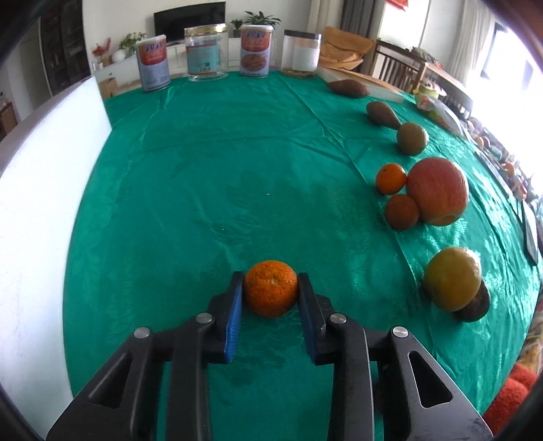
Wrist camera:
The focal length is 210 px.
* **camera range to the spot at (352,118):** 27.2 centimeters
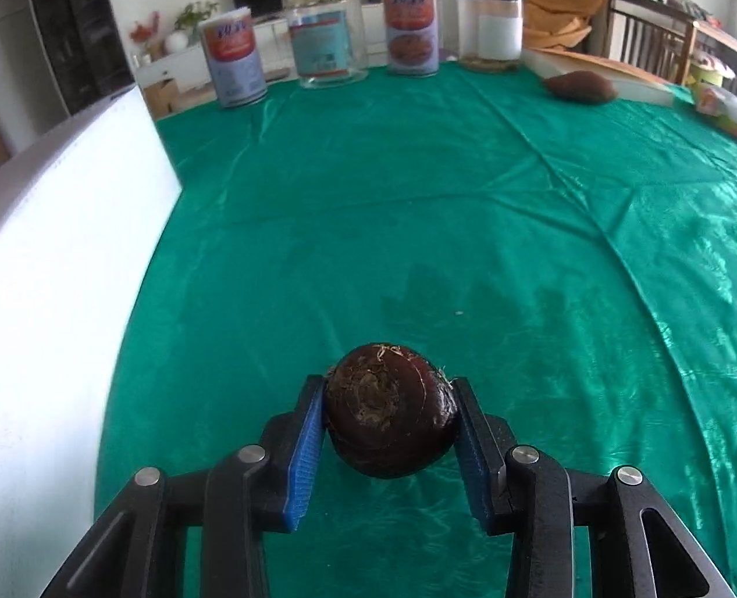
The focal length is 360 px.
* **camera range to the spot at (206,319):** 16.8 centimeters
